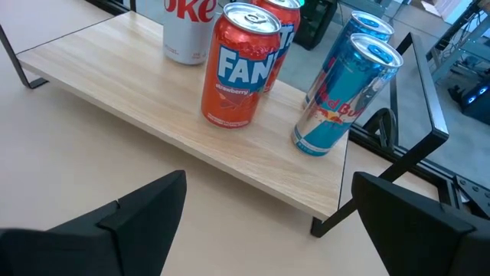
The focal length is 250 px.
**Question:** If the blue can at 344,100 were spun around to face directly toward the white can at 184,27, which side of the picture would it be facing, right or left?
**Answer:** Left

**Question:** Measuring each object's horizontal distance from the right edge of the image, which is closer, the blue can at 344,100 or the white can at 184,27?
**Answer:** The blue can

